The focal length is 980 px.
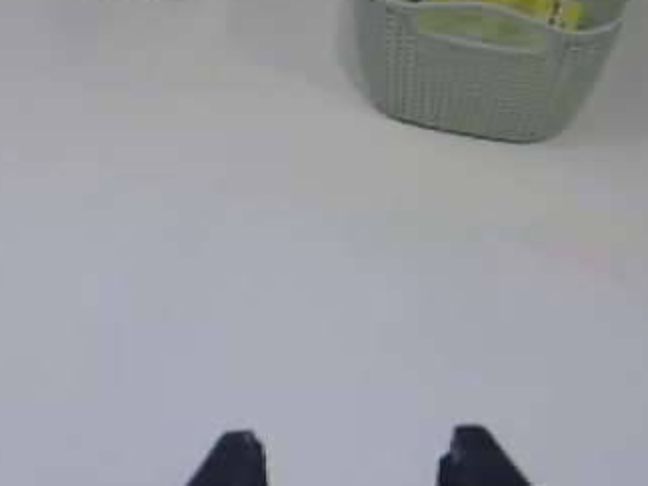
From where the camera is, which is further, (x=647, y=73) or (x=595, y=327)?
(x=647, y=73)

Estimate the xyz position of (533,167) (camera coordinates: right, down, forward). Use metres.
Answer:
(0.120, -0.044, 0.560)

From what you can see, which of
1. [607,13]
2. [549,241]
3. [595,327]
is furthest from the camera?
[607,13]

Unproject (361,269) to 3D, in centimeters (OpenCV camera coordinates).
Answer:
(1.9, 1.3, 50.3)

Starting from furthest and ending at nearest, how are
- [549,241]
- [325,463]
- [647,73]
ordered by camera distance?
[647,73]
[549,241]
[325,463]

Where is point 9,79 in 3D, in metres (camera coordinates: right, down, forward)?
(-0.184, -0.096, 0.585)

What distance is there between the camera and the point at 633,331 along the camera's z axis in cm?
48.5

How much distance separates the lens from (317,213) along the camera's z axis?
527mm

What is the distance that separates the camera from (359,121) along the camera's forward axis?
0.58m

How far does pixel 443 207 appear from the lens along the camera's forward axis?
53.6cm

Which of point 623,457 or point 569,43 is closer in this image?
point 623,457

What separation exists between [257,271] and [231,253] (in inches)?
0.71

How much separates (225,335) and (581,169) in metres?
0.23

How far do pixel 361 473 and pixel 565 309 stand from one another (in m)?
0.14

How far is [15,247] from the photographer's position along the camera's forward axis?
50.2 centimetres

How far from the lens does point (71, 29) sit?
2.031 feet

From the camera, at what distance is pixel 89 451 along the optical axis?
42.9 centimetres

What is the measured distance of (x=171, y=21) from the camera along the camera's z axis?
63.0 centimetres

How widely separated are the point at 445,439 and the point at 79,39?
0.34 metres

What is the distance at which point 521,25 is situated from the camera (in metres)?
0.49

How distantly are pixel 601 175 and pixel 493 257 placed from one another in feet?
0.31

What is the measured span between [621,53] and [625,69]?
0.02m

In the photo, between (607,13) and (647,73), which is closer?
(607,13)
